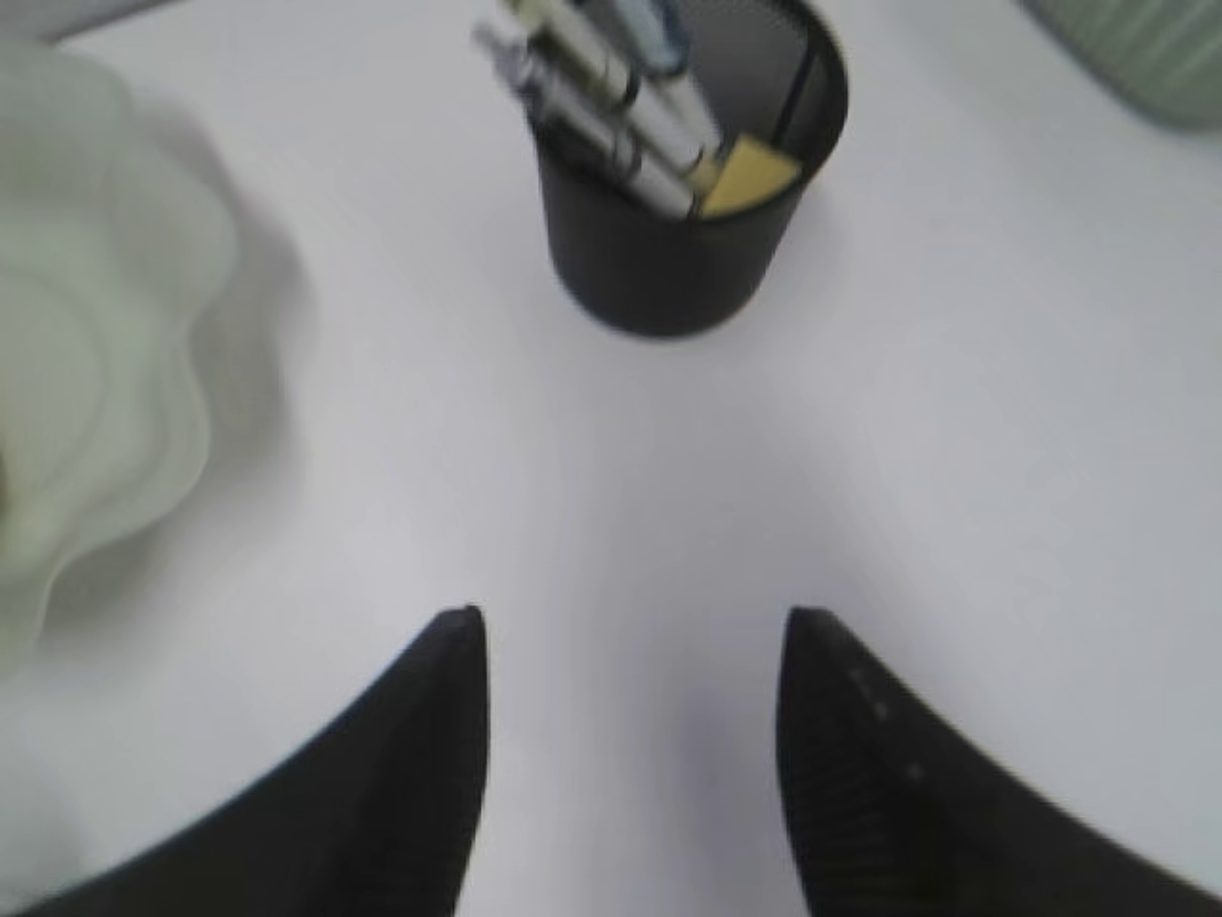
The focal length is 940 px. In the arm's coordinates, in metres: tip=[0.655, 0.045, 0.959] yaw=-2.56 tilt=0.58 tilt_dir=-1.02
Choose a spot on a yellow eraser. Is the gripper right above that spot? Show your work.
Yellow eraser: at (753, 170)
Spot straight below the gripper: (609, 647)
Gap right in the image: about 0.037 m
Gap up in the image: about 0.128 m
Image right, in the arm's axes = (cos(yaw), sin(yaw)) = (cos(-2.56), sin(-2.56)) = (-0.836, -0.549)
Image up, in the arm's axes = (-sin(yaw), cos(yaw)) = (0.549, -0.836)
Move = gap right * image right + gap up * image up = 0.037 * (-0.836, -0.549) + 0.128 * (0.549, -0.836) = (0.039, -0.127) m
Target = tip + move = (0.655, 0.045) + (0.039, -0.127) = (0.694, -0.082) m
Distance to move = sqrt(0.039^2 + (-0.127)^2) = 0.133 m
Lined up (within 0.02 m)? 0.133 >= 0.02, so no
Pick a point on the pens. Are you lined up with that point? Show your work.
Pens: at (610, 83)
Spot straight below the gripper: (609, 647)
Gap right in the image: about -0.002 m
Gap up in the image: about 0.140 m
Image right, in the arm's axes = (cos(yaw), sin(yaw)) = (cos(-2.56), sin(-2.56)) = (-0.836, -0.549)
Image up, in the arm's axes = (-sin(yaw), cos(yaw)) = (0.549, -0.836)
Move = gap right * image right + gap up * image up = -0.002 * (-0.836, -0.549) + 0.140 * (0.549, -0.836) = (0.079, -0.116) m
Target = tip + move = (0.655, 0.045) + (0.079, -0.116) = (0.734, -0.071) m
Distance to move = sqrt(0.079^2 + (-0.116)^2) = 0.140 m
Lined up (within 0.02 m)? 0.140 >= 0.02, so no
